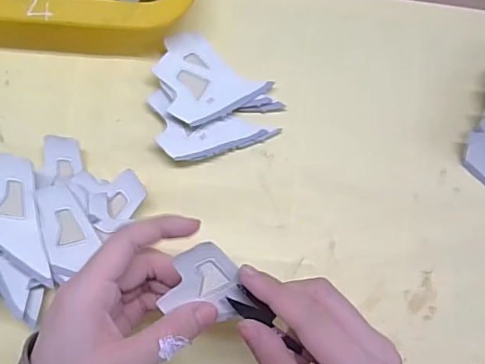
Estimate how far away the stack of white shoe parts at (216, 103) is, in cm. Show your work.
Edges: (147, 104), (283, 104)
True span ≈ 9.7 cm
Span in pixels = 283 − 147 = 136 px
Focal length ≈ 490 px
Depth = focal length × true span / span in pixels = 490 × 9.7 / 136 = 34.9 cm
